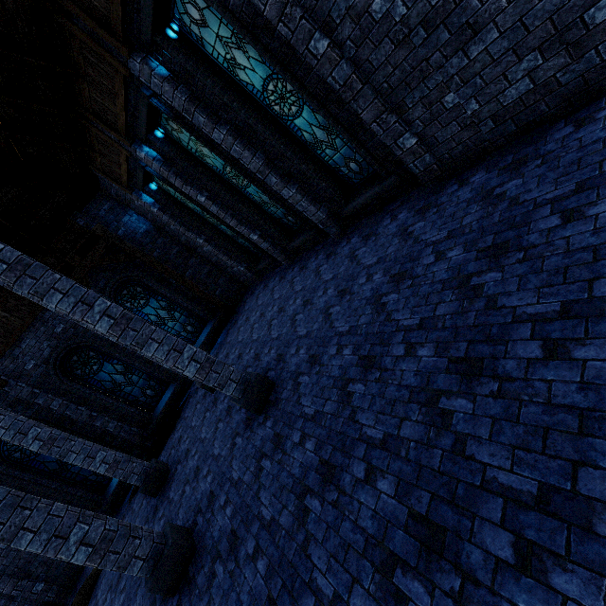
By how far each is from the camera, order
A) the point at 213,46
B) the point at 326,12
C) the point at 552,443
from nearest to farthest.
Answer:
the point at 552,443, the point at 326,12, the point at 213,46

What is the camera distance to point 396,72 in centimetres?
431

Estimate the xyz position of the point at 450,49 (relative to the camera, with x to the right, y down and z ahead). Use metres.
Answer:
(1.87, -3.21, 3.84)

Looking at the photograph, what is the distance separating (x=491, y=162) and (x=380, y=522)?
4.99m

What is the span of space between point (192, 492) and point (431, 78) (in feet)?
28.7

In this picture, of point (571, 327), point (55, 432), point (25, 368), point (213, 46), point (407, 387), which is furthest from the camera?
point (25, 368)

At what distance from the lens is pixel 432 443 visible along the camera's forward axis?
2.88m

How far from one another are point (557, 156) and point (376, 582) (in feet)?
16.0

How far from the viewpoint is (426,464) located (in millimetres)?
2816

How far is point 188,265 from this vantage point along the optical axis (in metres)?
13.4

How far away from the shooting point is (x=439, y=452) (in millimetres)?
2779

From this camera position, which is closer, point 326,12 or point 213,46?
point 326,12

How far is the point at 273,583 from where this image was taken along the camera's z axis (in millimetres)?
3488

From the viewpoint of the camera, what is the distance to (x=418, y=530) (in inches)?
101

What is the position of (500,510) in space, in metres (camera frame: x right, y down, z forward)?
(1.43, 1.50, 2.19)

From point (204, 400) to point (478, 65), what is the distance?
10.2m

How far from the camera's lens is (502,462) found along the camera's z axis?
2346 millimetres

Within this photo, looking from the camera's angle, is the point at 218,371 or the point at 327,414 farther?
the point at 218,371

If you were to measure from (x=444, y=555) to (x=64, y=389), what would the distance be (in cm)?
1274

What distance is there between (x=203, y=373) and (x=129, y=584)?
534 cm

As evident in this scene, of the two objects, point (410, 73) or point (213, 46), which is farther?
point (213, 46)

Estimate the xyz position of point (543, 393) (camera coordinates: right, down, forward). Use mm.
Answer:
(1886, 711, 2381)

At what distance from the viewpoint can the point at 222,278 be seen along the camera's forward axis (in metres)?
14.0
